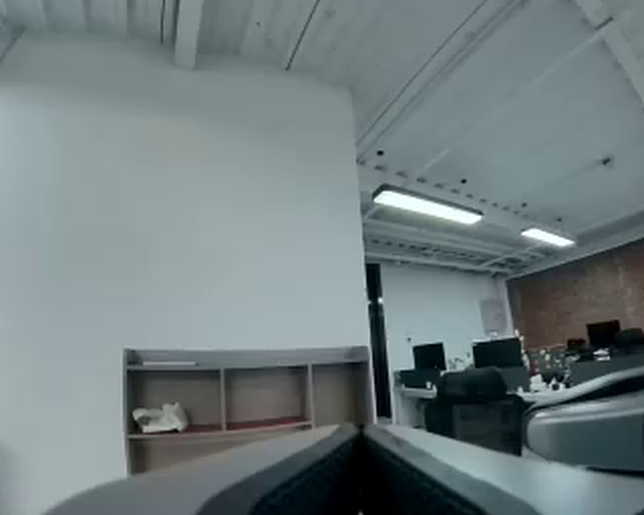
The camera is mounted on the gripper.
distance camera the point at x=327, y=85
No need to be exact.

I'd say 176 centimeters.

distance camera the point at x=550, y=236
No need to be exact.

I'd say 330 centimeters.

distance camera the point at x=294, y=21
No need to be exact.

I'd say 139 centimeters.

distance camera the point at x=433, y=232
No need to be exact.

I'd say 384 centimeters.

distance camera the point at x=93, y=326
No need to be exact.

I'd say 94 centimeters.

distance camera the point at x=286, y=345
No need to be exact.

I'd say 119 centimeters.

